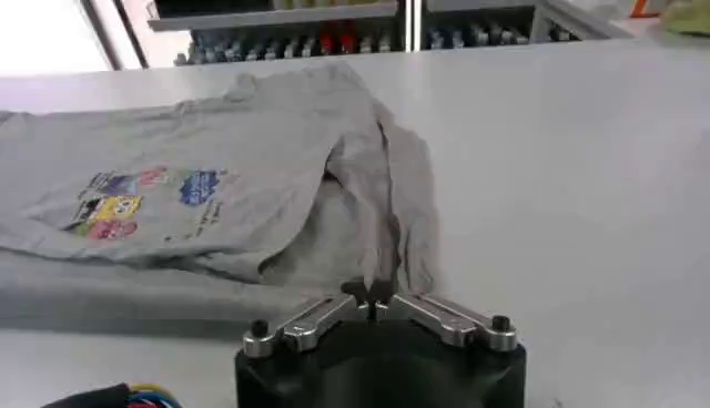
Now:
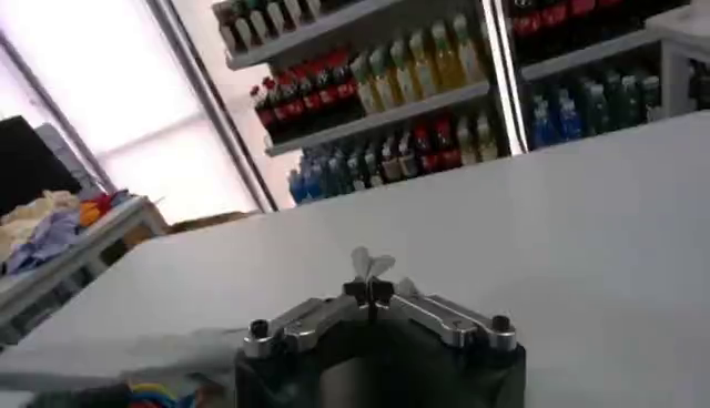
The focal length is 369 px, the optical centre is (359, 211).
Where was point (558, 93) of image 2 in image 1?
[452, 34]
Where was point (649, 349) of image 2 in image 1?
[490, 163]
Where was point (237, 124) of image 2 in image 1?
out of view
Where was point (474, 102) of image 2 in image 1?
[381, 22]
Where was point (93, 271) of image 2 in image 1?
out of view
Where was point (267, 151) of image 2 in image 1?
[151, 23]
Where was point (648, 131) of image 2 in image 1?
[516, 50]
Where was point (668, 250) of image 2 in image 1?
[513, 116]
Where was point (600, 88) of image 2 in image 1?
[486, 35]
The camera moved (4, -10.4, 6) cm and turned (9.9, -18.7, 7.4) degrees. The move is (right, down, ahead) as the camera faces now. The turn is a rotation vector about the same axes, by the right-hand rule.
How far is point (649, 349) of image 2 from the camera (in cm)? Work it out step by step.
Same point in image 1: (490, 163)
Lens distortion: small
With the camera's turn undone = (490, 163) rotated by (-9.9, 18.7, -7.4) degrees = (642, 196)
Parallax in y = 196 − 349 = -153 px
Pixels from centre = 196 − 211 = -15 px
Depth = (focal length × move down − pixels from centre × move ahead) ÷ parallax = (369 × (-10.4) − (-15) × 6) ÷ (-153) = (-3837.6 − (-90)) ÷ (-153) = -3747.6 ÷ (-153) = 24.5 cm
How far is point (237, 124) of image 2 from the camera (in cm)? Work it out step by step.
Same point in image 1: out of view, so can't triangulate
Estimated depth ≈ 223.4 cm
